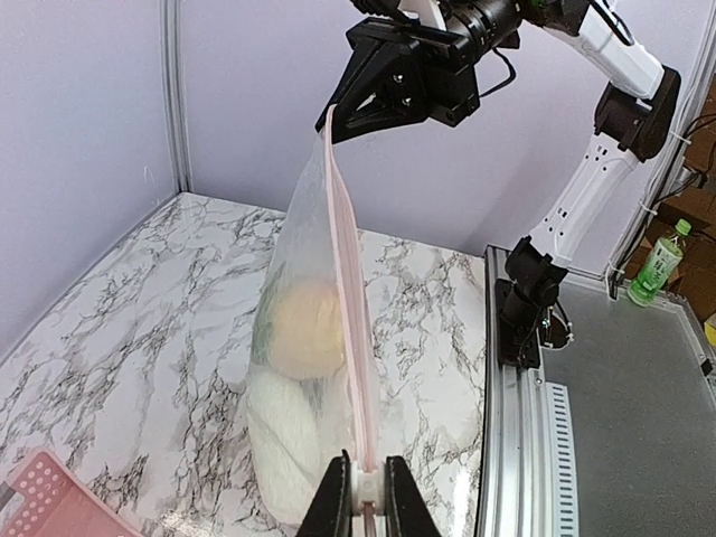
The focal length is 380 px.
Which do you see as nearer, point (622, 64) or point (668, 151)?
point (622, 64)

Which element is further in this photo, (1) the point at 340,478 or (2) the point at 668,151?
(2) the point at 668,151

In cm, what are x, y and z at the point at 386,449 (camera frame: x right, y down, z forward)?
(2.5, 20.4, 41.5)

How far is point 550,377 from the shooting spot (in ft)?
1.701

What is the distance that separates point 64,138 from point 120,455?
0.506m

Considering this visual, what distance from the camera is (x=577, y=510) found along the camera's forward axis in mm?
355

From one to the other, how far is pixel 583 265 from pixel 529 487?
531mm

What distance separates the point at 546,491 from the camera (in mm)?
377

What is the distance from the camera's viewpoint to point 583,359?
0.552 m

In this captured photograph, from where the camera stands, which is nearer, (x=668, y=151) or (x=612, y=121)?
(x=612, y=121)

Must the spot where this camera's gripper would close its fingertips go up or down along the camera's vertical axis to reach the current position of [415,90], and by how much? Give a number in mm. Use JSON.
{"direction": "up", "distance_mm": 182}

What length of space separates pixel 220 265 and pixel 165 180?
32.7 centimetres

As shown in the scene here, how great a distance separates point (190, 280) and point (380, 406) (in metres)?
0.377

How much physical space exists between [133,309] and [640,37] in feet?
3.167

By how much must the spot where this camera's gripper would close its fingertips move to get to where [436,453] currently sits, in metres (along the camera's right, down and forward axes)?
(0.085, 0.160, 0.322)

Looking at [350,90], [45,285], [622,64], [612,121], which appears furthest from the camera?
[45,285]

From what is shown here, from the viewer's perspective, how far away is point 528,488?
38.1 cm

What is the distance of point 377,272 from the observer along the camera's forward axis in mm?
665

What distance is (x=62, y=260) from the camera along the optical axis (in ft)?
1.726

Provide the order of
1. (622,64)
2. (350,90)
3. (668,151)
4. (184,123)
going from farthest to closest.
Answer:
1. (184,123)
2. (668,151)
3. (622,64)
4. (350,90)

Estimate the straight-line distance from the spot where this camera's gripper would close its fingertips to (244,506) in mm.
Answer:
338

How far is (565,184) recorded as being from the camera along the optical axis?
0.645 meters

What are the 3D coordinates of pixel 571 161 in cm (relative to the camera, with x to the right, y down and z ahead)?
(38.8, -21.5, 61.7)

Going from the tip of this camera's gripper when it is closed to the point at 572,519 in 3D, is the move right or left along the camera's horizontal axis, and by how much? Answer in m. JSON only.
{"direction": "right", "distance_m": 0.251}

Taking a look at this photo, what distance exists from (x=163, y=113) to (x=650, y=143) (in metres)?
0.890

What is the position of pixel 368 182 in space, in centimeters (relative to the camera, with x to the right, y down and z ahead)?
(0.7, -18.7, 74.4)

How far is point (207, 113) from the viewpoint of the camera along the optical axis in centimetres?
72.0
